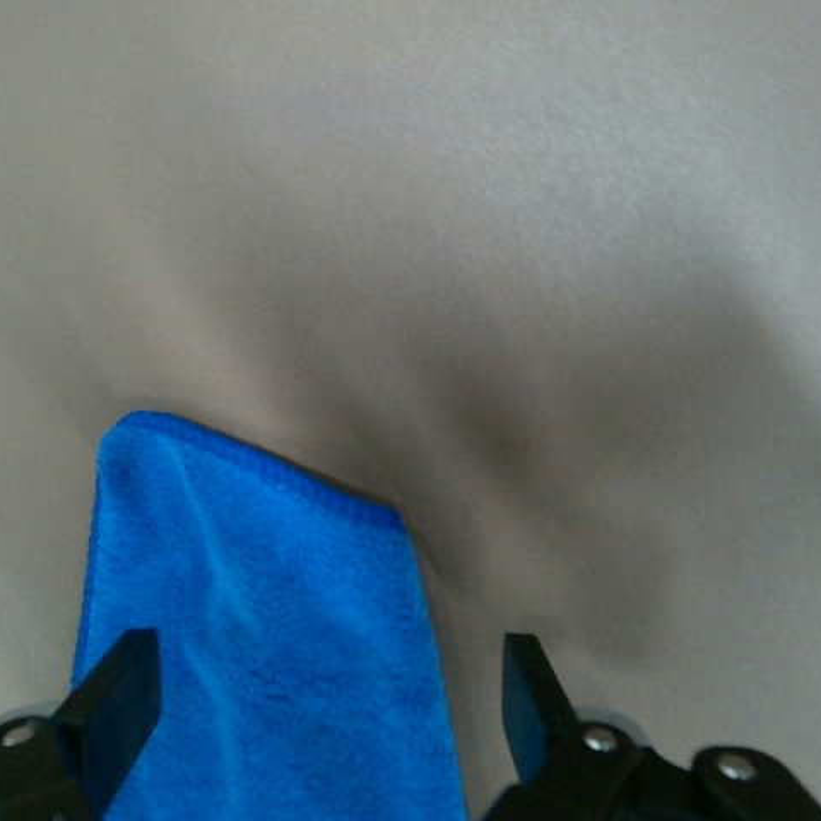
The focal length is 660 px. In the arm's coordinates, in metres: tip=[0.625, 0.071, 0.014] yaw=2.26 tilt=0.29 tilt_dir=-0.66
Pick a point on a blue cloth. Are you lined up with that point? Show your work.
Blue cloth: pixel (276, 580)
Going straight down, the gripper lands at: (344, 643)
Offset right in the image: about -0.018 m
Offset up in the image: about 0.015 m
Image right, in the arm's axes = (cos(yaw), sin(yaw)) = (cos(2.26), sin(2.26)) = (-0.636, 0.772)
Image up, in the arm's axes = (-sin(yaw), cos(yaw)) = (-0.772, -0.636)
Move = offset right * image right + offset up * image up = -0.018 * (-0.636, 0.772) + 0.015 * (-0.772, -0.636) = (0.000, -0.023) m
New position = tip + move = (0.625, 0.071) + (0.000, -0.023) = (0.625, 0.048) m
Length of the move = sqrt(0.000^2 + (-0.023)^2) = 0.023 m
Lined up (within 0.02 m)? 0.023 >= 0.02, so no
